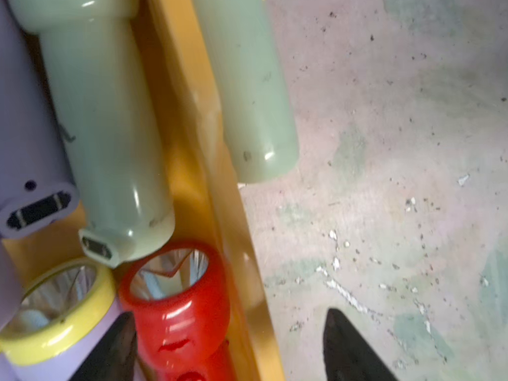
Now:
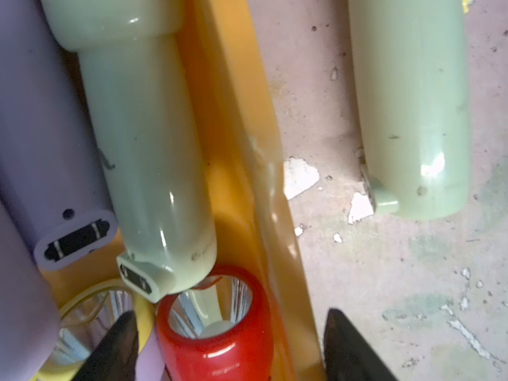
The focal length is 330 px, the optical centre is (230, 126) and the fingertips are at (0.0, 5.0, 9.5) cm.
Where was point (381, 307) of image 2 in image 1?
[261, 276]
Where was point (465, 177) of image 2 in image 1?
[286, 141]
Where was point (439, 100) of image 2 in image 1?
[242, 72]
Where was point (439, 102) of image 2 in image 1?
[242, 73]
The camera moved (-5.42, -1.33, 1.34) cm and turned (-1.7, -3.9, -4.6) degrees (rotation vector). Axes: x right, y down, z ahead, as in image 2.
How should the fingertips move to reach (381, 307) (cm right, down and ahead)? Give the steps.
Same point in image 1: (261, 276)
Lens distortion: small
Without the rotation = (261, 276) rotated by (1.7, 3.9, 4.6) degrees = (272, 268)
Parallax in x = 272 - 381 = -109 px
Pixels from centre = 272 - 230 = 42 px
Depth = (focal length * move right - pixels from centre * move ahead) / parallax = (330 * (-5.42) - 42 * 1.34) / (-109) = (-1788.6 - 56.28) / (-109) = -1844.88 / (-109) = 16.9 cm
Right of the camera ≈ 7.8 cm
Down from the camera ≈ 8.6 cm
Offset = (right, down, depth) - fingertips = (7.8, 8.6, 16.9) - (0.0, 5.0, 9.5) = (7.8, 3.6, 7.4) cm
Would closing now pinch that exact spot? no
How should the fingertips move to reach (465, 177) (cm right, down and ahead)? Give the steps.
Same point in image 1: (286, 141)
Lens distortion: small
Without the rotation = (286, 141) rotated by (1.7, 3.9, 4.6) degrees = (308, 137)
Parallax in x = 308 - 465 = -157 px
Pixels from centre = 308 - 230 = 78 px
Depth = (focal length * move right - pixels from centre * move ahead) / parallax = (330 * (-5.42) - 78 * 1.34) / (-157) = (-1788.6 - 104.52) / (-157) = -1893.12 / (-157) = 12.1 cm
Right of the camera ≈ 8.6 cm
Down from the camera ≈ 1.7 cm
Offset = (right, down, depth) - fingertips = (8.6, 1.7, 12.1) - (0.0, 5.0, 9.5) = (8.6, -3.3, 2.6) cm
Would closing now pinch that exact spot? no
